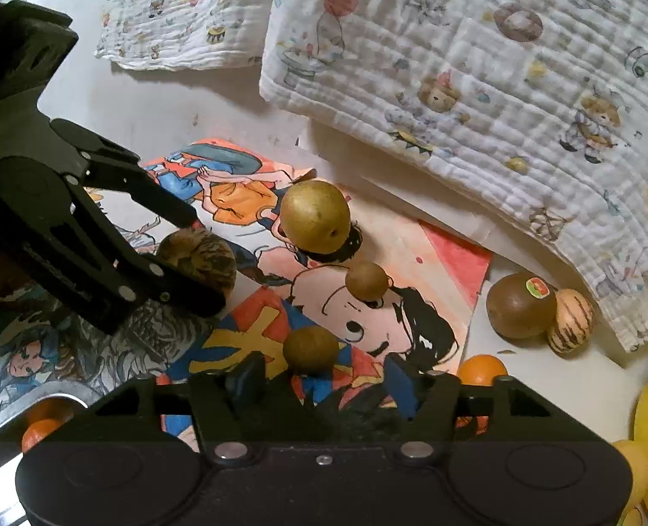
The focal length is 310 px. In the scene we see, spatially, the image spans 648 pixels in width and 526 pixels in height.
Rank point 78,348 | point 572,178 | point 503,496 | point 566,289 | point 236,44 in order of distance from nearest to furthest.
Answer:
point 503,496
point 78,348
point 572,178
point 566,289
point 236,44

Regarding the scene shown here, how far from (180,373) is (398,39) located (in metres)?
0.264

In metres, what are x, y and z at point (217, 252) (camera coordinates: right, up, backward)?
(-0.058, 0.006, -0.167)

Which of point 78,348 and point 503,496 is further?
point 78,348

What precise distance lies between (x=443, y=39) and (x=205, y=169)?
0.855 ft

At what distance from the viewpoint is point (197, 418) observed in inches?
2.45

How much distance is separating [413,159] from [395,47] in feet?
0.299

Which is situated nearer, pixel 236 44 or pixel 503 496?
pixel 503 496

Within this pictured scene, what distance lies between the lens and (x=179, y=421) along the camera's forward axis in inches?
5.09

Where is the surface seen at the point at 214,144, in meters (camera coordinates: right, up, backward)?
(-0.137, 0.151, -0.364)

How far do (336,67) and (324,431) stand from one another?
0.788 feet

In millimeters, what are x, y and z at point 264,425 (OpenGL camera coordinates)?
(-29, -79, -139)

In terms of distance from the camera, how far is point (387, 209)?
0.986ft

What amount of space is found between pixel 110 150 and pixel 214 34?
7.92 inches

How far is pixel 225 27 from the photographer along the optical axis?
0.251 metres

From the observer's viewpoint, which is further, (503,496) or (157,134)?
(157,134)

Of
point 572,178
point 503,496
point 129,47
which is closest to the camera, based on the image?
point 503,496

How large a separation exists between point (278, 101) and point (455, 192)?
0.161 meters

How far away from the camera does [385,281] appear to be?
213 mm

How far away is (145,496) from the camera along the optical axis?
0.117 feet

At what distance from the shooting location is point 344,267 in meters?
0.247

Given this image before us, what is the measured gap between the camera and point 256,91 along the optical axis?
0.320 m

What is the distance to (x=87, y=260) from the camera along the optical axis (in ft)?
0.305
